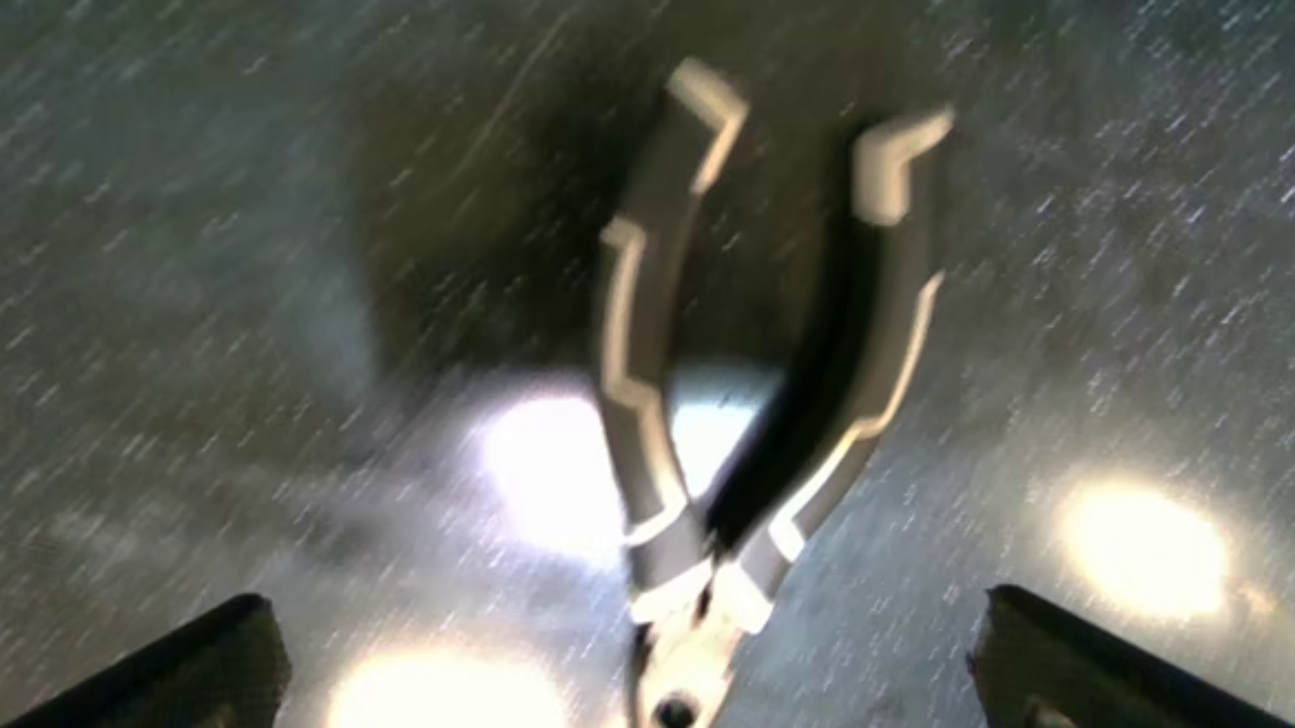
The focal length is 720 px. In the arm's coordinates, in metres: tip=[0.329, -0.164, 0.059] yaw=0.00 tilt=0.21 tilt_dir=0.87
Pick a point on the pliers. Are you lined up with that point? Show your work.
Pliers: at (685, 560)
Going straight down, the gripper lands at: (594, 483)
Error right in the image ≈ 0.016 m
Error up in the image ≈ -0.012 m
Image right, in the arm's axes = (cos(yaw), sin(yaw)) = (cos(0.00), sin(0.00)) = (1.000, 0.000)
Image up, in the arm's axes = (-sin(yaw), cos(yaw)) = (0.000, 1.000)
Move = error right × image right + error up × image up = 0.016 × (1.000, 0.000) + (-0.012) × (0.000, 1.000) = (0.016, -0.012) m
New position = tip + move = (0.329, -0.164) + (0.016, -0.012) = (0.345, -0.176) m
Length of the move = √(0.016² + (-0.012)²) = 0.02000 m
Lined up (within 0.02 m)? 0.02000 ≥ 0.02, so no
